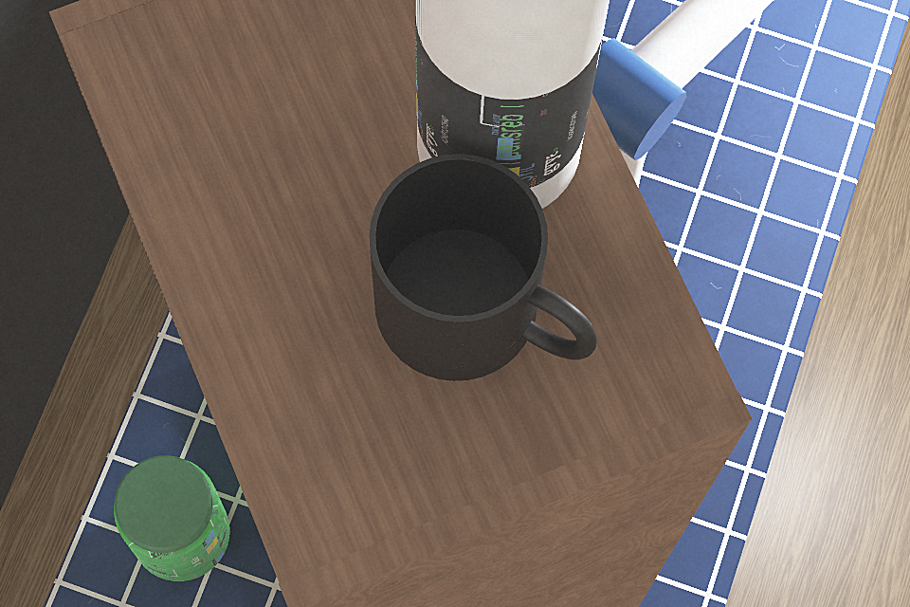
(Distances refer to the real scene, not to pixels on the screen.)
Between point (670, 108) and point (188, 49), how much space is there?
1.024ft

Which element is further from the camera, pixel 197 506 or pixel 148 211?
pixel 197 506

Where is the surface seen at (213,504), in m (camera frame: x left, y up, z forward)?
(0.192, -0.159, 1.577)

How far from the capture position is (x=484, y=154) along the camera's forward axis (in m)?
0.97

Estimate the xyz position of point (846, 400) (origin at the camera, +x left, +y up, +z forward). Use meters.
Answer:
(-0.524, -0.130, 2.653)

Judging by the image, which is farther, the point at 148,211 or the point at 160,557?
the point at 160,557

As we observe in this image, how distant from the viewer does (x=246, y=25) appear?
1.08 meters

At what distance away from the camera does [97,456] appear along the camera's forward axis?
261.7cm

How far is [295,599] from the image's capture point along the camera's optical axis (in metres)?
0.98

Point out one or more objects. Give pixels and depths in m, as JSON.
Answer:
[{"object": "mug", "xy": [465, 266], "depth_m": 1.037}]

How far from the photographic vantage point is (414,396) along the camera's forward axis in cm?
101.9

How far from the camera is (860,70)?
1.82 m

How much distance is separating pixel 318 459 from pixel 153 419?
72.6 cm

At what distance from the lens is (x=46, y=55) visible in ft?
7.17

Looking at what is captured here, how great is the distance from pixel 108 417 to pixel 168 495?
43.21 inches

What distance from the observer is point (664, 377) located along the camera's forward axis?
40.30 inches

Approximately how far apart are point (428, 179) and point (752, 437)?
0.81 m

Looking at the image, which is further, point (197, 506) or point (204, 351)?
point (197, 506)
